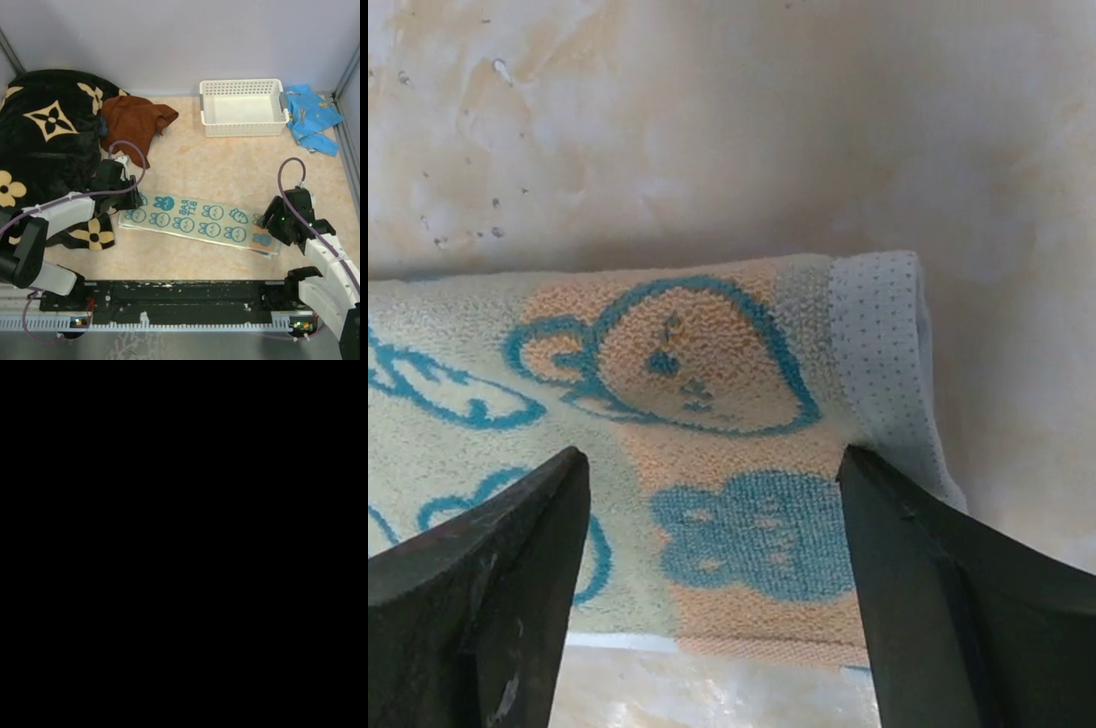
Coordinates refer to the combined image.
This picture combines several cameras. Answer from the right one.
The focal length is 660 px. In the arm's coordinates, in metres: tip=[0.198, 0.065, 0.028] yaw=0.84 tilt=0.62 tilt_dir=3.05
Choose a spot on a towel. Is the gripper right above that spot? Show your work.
Towel: at (397, 395)
Spot straight below the gripper: (732, 444)
Error right in the image ≈ -0.102 m
Error up in the image ≈ -0.004 m
Image right, in the arm's axes = (cos(yaw), sin(yaw)) = (cos(0.84), sin(0.84)) = (0.667, 0.745)
Image up, in the arm's axes = (-sin(yaw), cos(yaw)) = (-0.745, 0.667)
Move = error right × image right + error up × image up = -0.102 × (0.667, 0.745) + (-0.004) × (-0.745, 0.667) = (-0.065, -0.079) m
New position = tip + move = (0.198, 0.065) + (-0.065, -0.079) = (0.133, -0.014) m
Length of the move = √((-0.065)² + (-0.079)²) = 0.102 m
Lined up (within 0.02 m)? 0.102 ≥ 0.02, so no
